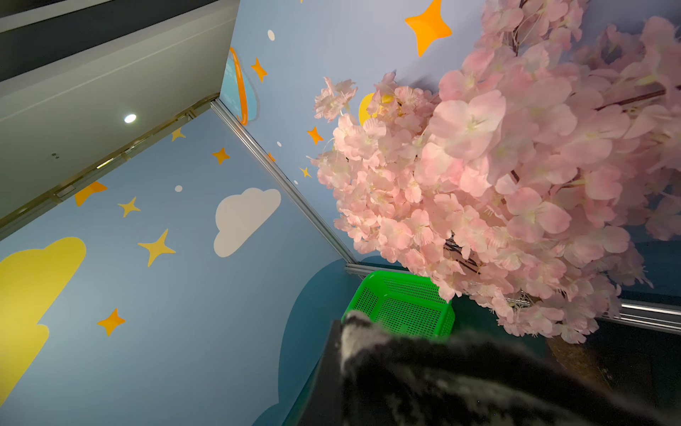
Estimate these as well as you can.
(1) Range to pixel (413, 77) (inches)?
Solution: 17.3 inches
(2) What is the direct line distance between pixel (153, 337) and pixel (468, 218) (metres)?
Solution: 0.952 metres
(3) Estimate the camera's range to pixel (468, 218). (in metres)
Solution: 0.273 metres
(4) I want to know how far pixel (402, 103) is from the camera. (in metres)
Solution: 0.426 metres
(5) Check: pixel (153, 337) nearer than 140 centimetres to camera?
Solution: yes
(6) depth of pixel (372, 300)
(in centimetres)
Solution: 99.9 centimetres
